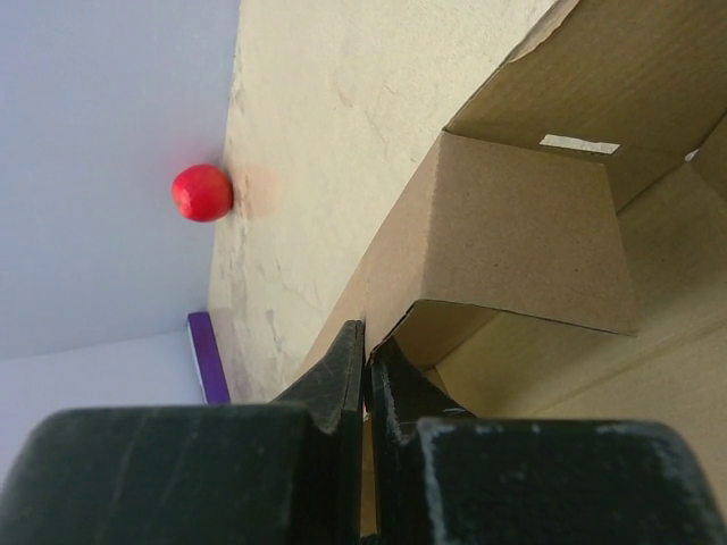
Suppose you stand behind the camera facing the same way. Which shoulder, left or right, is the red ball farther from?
right

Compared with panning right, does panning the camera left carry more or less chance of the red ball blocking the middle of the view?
more

